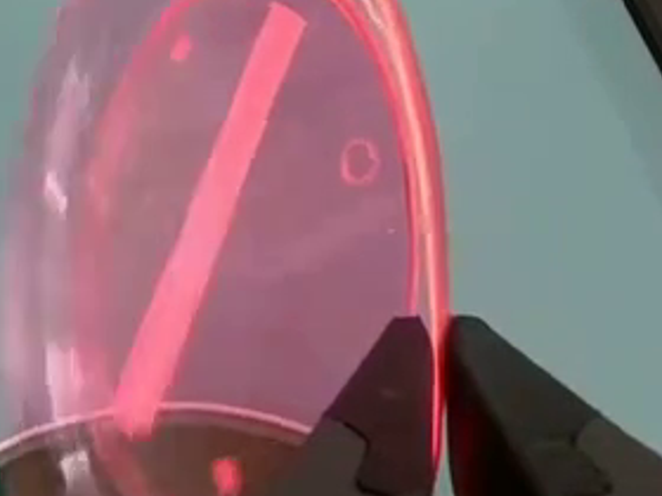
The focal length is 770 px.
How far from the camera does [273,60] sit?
0.167 m

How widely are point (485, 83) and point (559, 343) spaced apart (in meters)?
0.126

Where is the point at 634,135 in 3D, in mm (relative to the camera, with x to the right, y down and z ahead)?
(140, -52, 347)

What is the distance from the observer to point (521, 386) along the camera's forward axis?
8.2 centimetres

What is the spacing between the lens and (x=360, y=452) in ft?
0.222

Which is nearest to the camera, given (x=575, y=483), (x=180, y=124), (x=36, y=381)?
(x=575, y=483)

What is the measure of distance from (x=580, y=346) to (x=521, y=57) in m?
0.141

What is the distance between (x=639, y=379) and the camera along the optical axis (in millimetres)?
305

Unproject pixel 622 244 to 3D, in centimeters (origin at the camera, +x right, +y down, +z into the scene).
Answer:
(12.6, -0.2, 32.7)

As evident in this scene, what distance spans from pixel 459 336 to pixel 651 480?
37mm

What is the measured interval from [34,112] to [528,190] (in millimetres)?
221

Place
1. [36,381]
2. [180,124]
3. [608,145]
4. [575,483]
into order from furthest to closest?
[608,145]
[36,381]
[180,124]
[575,483]

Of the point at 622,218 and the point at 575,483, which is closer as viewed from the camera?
the point at 575,483

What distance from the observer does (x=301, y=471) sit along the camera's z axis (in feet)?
0.211

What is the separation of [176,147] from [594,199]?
0.212 meters

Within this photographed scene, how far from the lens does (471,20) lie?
0.369 m

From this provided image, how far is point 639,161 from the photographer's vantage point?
342mm

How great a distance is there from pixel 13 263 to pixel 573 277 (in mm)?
232

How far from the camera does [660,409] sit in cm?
30.1

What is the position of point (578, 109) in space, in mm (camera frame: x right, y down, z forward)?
(115, -64, 351)

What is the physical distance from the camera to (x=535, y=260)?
0.324 metres

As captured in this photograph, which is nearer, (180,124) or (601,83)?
(180,124)
